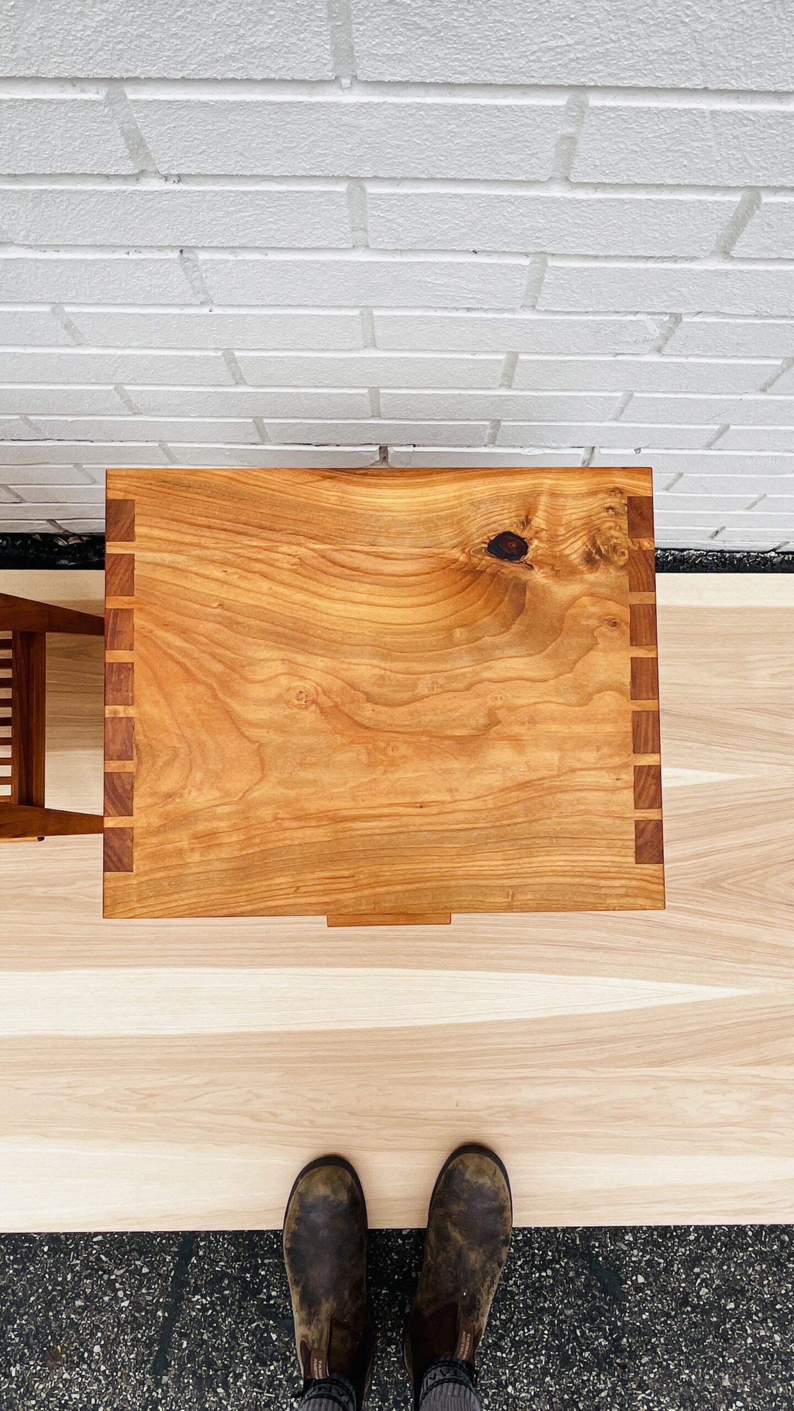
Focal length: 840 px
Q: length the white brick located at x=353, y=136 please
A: 24.6 centimetres
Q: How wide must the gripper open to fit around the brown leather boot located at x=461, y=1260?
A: 9.4 centimetres
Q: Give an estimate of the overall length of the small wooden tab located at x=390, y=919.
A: 9.8 centimetres
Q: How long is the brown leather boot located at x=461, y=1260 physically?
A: 31.4 centimetres
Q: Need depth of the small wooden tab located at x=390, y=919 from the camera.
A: 65.6 centimetres
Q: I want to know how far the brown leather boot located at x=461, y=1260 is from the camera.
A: 100.7 centimetres
